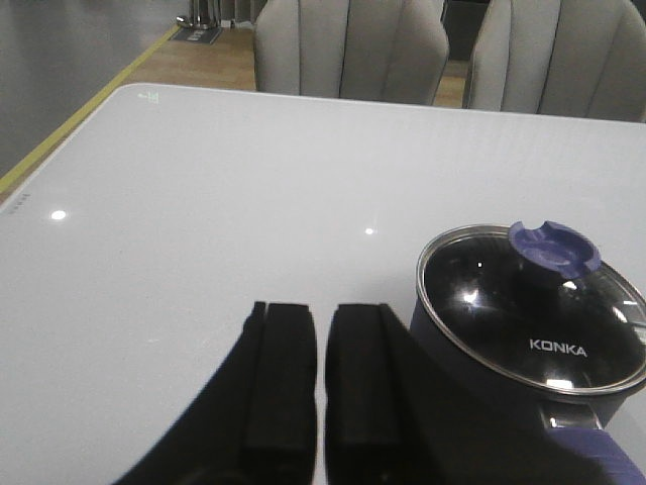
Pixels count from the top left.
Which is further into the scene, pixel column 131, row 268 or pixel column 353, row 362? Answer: Pixel column 131, row 268.
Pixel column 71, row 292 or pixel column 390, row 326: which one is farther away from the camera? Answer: Pixel column 71, row 292.
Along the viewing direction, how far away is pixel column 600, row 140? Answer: Approx. 81.4 centimetres.
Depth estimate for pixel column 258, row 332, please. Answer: Approx. 10.2 centimetres.
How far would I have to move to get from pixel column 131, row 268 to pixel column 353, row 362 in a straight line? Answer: Approx. 43.4 centimetres.
